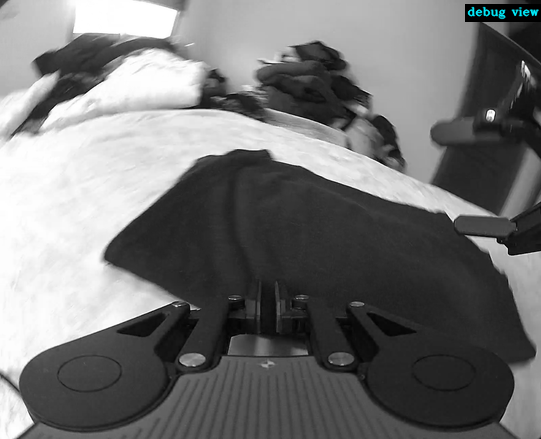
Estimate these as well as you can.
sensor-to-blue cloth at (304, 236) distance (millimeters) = 223
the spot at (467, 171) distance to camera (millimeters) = 1710
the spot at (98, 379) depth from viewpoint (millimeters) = 44
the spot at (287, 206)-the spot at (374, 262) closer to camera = spot at (374, 262)
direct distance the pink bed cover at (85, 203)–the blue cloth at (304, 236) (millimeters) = 211
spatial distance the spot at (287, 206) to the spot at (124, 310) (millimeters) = 177
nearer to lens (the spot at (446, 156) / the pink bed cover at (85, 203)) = pink bed cover at (85, 203)
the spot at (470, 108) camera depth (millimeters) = 1468
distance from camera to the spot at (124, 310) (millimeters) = 129
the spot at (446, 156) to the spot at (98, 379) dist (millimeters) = 2441
